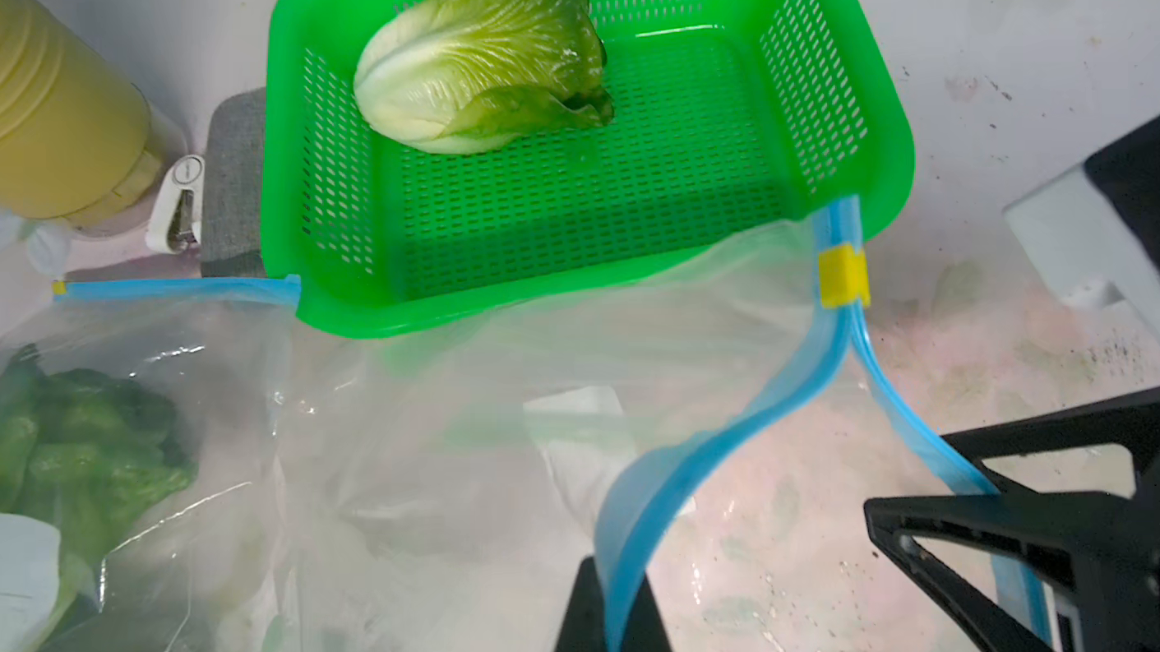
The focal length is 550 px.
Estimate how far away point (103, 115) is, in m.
0.353
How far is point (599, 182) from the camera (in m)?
0.416
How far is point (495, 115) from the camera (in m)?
0.370
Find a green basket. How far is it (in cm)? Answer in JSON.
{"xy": [762, 125], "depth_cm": 42.7}
